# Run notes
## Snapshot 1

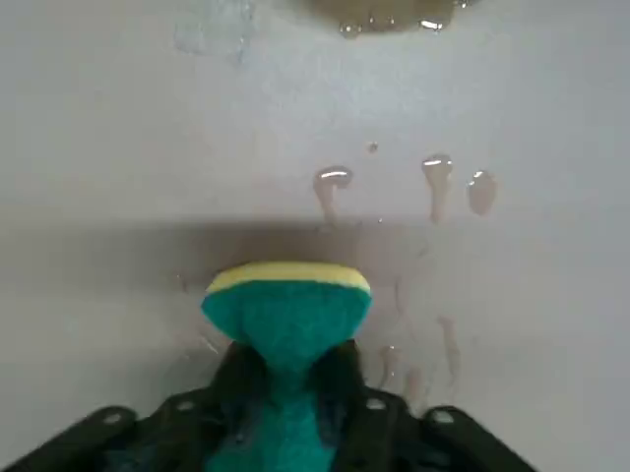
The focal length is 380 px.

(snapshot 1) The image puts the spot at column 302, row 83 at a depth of 15 cm.
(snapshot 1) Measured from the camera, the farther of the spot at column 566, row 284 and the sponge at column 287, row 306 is the spot at column 566, row 284.
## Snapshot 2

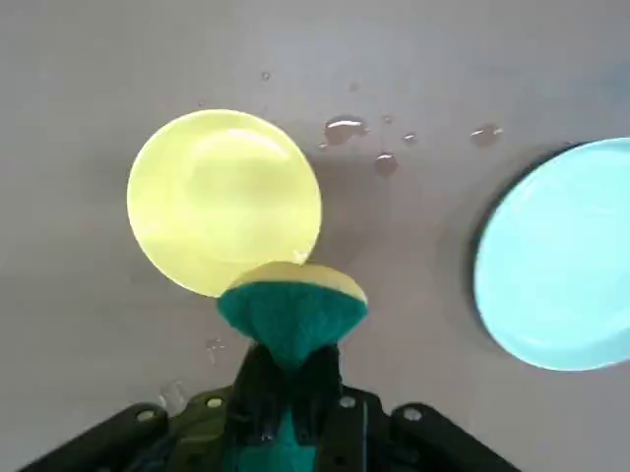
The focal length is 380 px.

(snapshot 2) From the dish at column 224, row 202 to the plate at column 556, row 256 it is 26 cm.
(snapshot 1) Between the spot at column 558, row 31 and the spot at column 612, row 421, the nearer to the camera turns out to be the spot at column 558, row 31.
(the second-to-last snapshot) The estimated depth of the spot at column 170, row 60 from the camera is 15 cm.
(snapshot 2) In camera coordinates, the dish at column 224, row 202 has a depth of 27 cm.
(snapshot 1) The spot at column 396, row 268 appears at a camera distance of 17 cm.
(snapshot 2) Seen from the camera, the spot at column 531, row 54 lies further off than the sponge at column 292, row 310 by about 13 cm.
